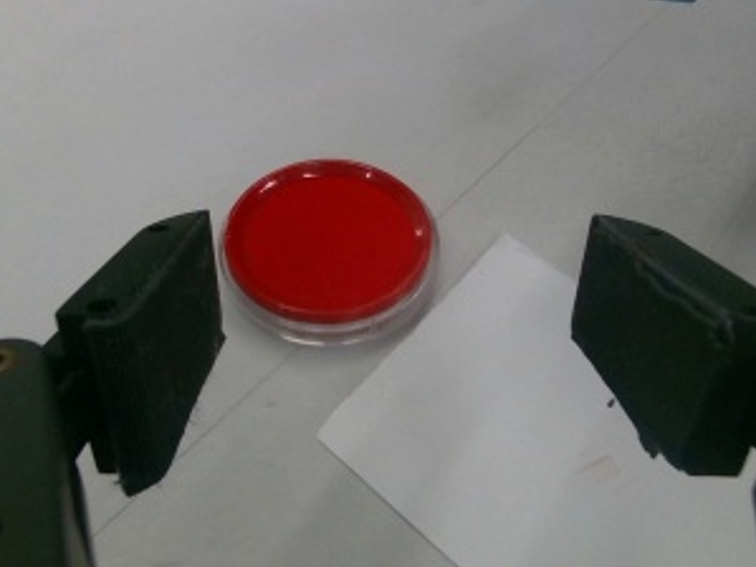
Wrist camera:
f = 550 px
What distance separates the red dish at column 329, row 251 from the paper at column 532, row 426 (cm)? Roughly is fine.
9 centimeters
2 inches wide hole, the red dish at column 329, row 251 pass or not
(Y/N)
N
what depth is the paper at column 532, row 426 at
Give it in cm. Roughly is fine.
18 centimeters
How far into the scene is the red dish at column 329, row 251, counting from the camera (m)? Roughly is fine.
0.20 meters
